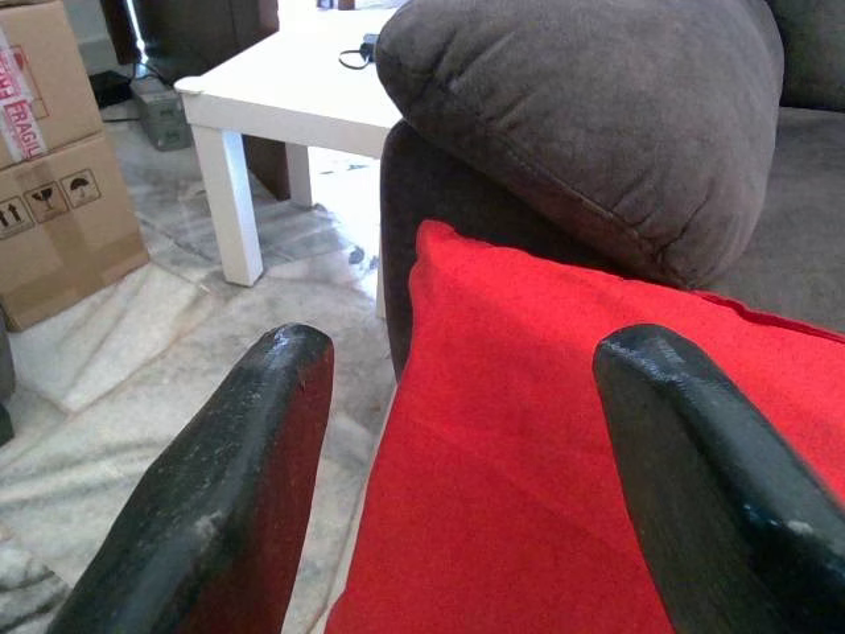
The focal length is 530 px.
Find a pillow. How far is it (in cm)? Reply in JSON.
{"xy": [623, 115], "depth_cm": 27.9}
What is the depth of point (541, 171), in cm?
30.1
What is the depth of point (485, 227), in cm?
37.3
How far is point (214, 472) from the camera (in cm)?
6.1
